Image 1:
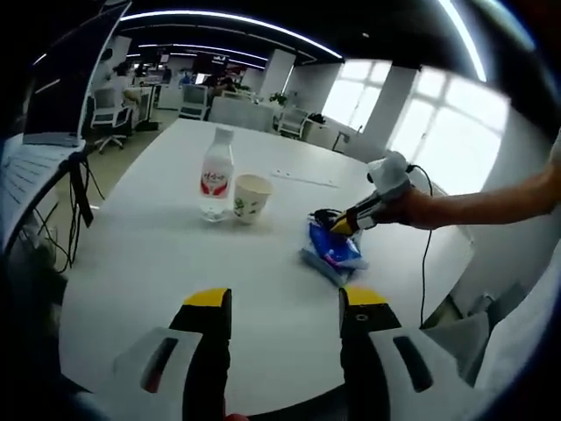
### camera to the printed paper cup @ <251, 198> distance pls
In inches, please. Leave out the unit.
12.8

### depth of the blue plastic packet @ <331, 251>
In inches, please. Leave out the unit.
13.5

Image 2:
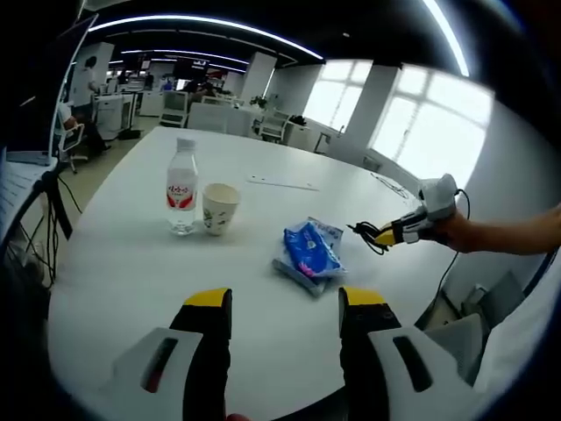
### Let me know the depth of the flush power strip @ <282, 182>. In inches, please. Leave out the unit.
25.8

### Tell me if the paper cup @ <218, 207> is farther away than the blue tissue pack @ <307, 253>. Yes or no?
no

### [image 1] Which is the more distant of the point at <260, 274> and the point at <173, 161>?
point at <173, 161>

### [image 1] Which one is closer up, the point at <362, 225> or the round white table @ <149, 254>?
round white table @ <149, 254>

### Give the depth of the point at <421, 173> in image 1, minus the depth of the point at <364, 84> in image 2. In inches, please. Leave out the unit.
-20.9

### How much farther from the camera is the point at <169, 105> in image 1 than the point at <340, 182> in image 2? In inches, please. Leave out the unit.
116.7

